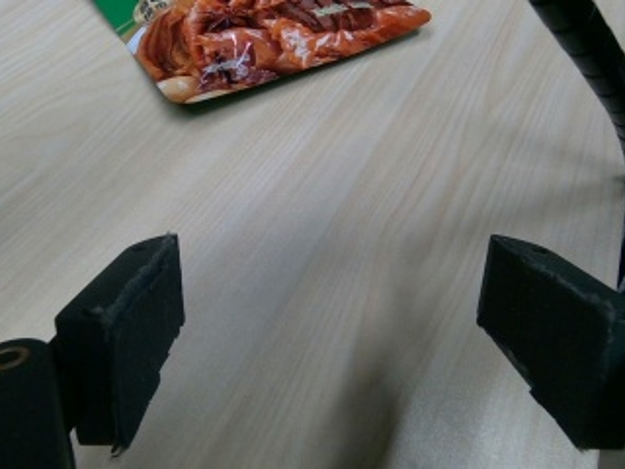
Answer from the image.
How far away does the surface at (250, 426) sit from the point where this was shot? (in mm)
In this image, the depth of the surface at (250, 426) is roughly 125 millimeters.
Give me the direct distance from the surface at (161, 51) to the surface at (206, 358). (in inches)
The vector from the surface at (161, 51) to the surface at (206, 358) has a length of 6.5 inches.
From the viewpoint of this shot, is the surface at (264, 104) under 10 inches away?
yes
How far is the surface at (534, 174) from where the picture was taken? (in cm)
From where the picture was taken, the surface at (534, 174) is about 19.1 centimeters away.
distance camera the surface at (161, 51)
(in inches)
The surface at (161, 51) is at a depth of 8.6 inches.
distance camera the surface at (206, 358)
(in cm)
The surface at (206, 358) lies at roughly 13.6 centimeters from the camera.
